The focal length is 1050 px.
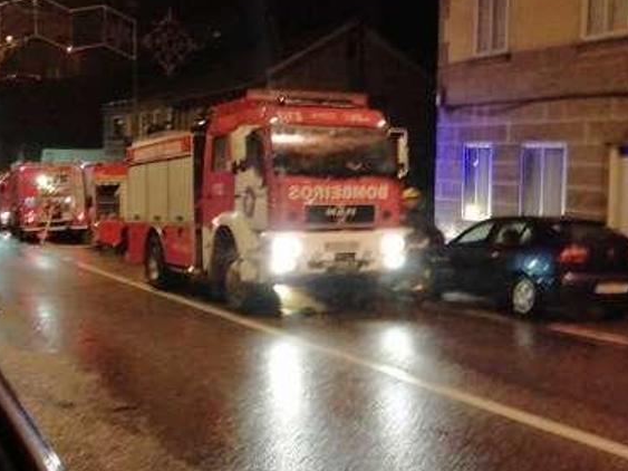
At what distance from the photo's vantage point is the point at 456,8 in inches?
917

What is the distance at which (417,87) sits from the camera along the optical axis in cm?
4089

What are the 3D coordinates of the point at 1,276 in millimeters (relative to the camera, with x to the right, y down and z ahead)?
(-6106, 797, 20196)

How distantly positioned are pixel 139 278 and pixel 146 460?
43.7 feet

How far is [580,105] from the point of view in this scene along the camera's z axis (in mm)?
19627

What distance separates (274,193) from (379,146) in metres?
1.93

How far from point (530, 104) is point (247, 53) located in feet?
81.2

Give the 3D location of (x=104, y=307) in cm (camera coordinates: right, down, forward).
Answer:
(-311, 107, 1541)

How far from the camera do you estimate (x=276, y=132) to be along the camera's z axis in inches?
559

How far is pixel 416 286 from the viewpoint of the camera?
16.0 metres

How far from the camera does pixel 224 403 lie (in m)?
8.76

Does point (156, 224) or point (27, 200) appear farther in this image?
point (27, 200)

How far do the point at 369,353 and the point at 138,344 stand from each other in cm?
269

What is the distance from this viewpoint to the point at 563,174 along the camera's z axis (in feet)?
66.7

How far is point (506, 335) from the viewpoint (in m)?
12.8

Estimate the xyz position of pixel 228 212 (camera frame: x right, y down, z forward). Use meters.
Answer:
(-1.25, -0.33, 15.20)

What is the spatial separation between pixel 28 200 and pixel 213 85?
1066 centimetres

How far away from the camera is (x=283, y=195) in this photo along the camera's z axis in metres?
14.1

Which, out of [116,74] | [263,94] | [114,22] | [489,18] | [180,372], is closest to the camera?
[180,372]

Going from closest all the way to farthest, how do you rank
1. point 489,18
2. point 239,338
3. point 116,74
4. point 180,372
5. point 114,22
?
point 180,372 → point 239,338 → point 489,18 → point 114,22 → point 116,74

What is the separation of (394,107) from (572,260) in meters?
26.8

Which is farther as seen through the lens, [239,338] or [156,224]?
[156,224]

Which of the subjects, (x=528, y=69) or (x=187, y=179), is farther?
(x=528, y=69)
